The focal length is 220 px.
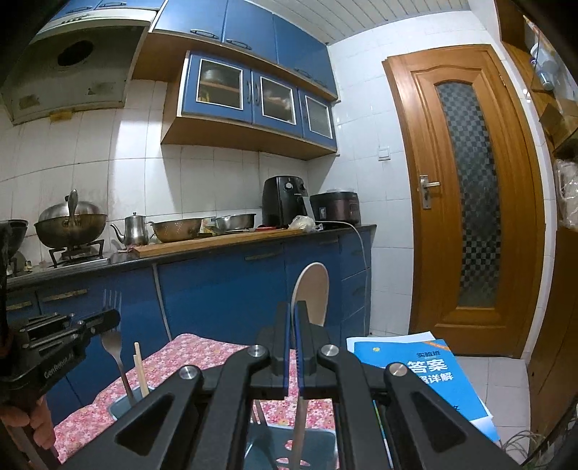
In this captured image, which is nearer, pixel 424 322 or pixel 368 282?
pixel 424 322

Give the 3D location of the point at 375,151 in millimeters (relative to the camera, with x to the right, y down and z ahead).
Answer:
(558, -651, 1261)

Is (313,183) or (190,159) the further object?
(313,183)

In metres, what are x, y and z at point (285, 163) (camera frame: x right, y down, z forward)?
(-0.032, -0.633, 1.507)

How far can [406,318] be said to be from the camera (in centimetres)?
127.3

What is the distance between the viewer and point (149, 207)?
901mm

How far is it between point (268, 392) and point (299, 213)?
1.080 meters

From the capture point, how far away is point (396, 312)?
1.321 meters

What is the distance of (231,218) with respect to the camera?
1.009 m

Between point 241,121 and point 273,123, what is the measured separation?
19.6 centimetres

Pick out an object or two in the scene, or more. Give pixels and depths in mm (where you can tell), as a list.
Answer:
- pale chopstick (141,372): 160 mm
- cream-coloured spoon (313,293)
- thin steel fork (111,340): 151 mm

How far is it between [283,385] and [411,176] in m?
1.333

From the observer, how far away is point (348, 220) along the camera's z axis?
1.270m

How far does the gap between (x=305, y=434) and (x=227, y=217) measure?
978 mm

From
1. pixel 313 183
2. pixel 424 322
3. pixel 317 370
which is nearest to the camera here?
pixel 317 370

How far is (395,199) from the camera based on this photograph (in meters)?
1.234

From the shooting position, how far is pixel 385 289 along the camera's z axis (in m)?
1.360

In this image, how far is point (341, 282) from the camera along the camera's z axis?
114.0 centimetres
